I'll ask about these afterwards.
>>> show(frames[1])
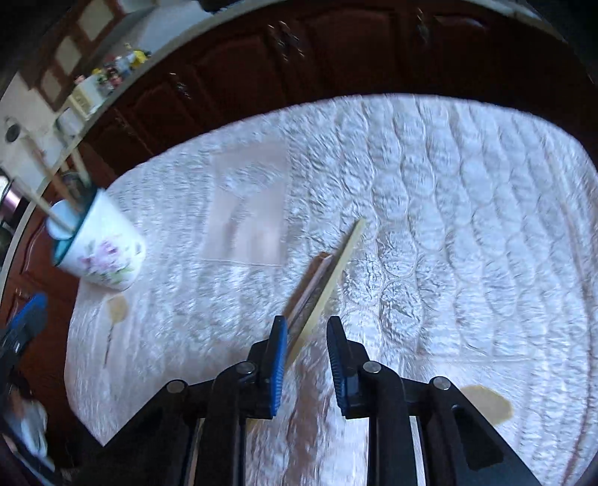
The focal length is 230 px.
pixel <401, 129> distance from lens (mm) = 169
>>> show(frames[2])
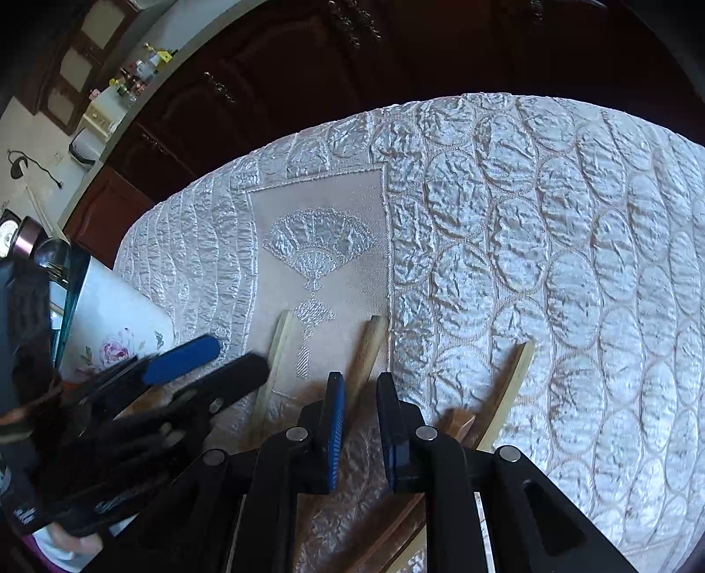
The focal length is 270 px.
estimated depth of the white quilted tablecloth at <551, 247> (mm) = 99
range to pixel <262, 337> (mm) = 164
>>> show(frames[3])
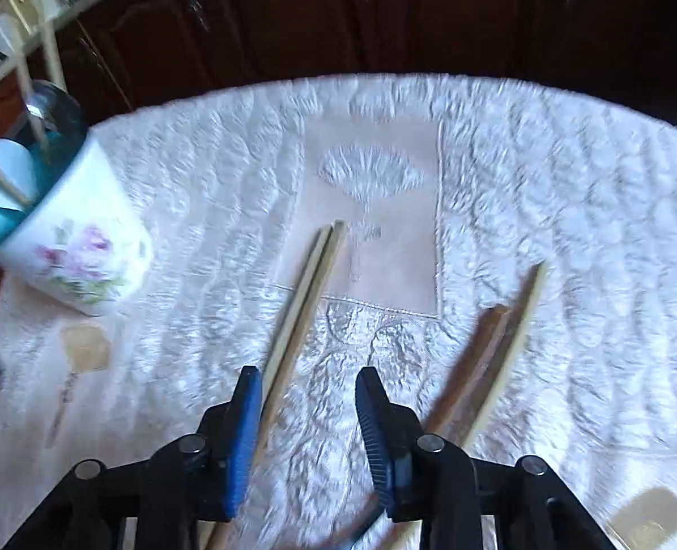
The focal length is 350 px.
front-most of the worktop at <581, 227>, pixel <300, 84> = worktop at <581, 227>
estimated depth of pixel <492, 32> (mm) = 569
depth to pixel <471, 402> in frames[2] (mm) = 106
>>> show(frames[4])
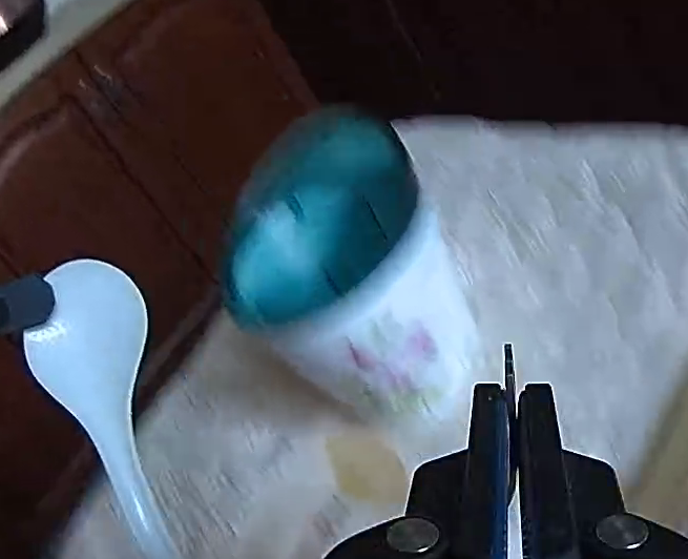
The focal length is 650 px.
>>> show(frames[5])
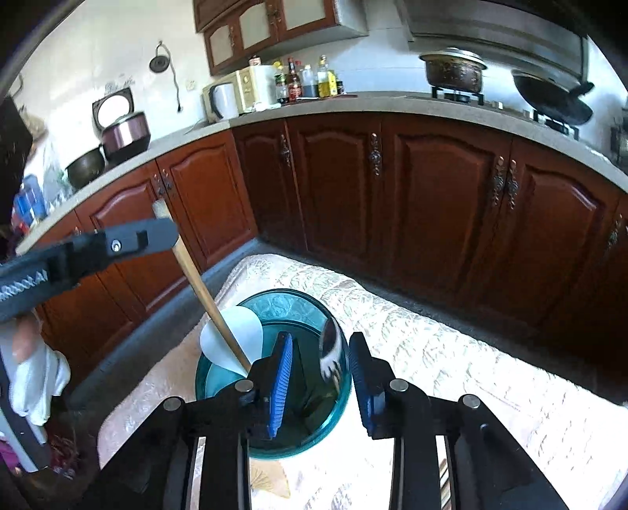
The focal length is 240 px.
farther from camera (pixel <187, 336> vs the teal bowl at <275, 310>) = pixel <187, 336>
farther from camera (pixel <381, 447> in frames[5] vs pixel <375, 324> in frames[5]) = pixel <375, 324> in frames[5]
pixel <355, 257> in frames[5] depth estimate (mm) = 1046
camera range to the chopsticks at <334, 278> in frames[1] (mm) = 167
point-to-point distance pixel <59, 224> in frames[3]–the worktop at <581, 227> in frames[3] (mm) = 301
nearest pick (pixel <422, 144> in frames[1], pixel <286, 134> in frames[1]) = pixel <422, 144> in frames[1]
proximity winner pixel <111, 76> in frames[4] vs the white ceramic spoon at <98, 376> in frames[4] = white ceramic spoon at <98, 376> in frames[4]
